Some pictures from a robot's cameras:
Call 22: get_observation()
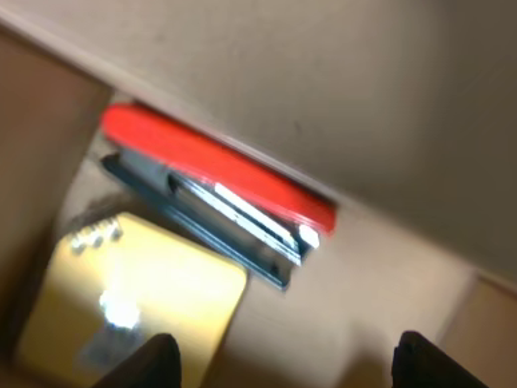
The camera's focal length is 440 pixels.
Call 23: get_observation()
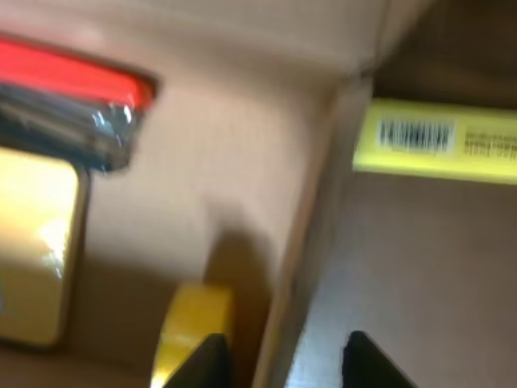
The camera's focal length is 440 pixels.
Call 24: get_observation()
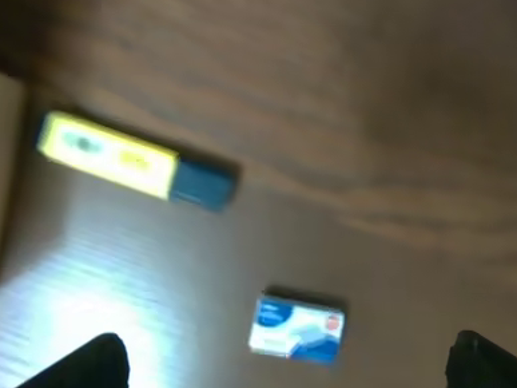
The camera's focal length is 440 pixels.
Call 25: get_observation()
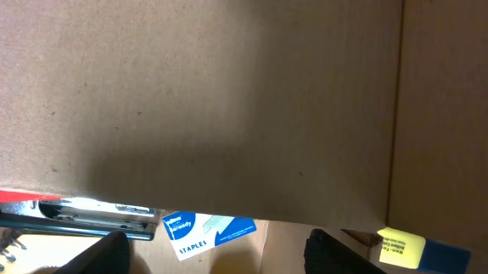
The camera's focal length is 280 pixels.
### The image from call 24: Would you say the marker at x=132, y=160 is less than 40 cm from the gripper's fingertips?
yes

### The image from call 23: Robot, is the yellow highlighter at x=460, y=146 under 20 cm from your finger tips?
yes

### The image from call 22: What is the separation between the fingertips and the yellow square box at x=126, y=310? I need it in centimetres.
11.1 cm

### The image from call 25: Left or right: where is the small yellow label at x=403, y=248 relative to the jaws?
right

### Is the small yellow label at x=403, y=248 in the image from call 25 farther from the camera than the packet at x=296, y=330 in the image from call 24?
no

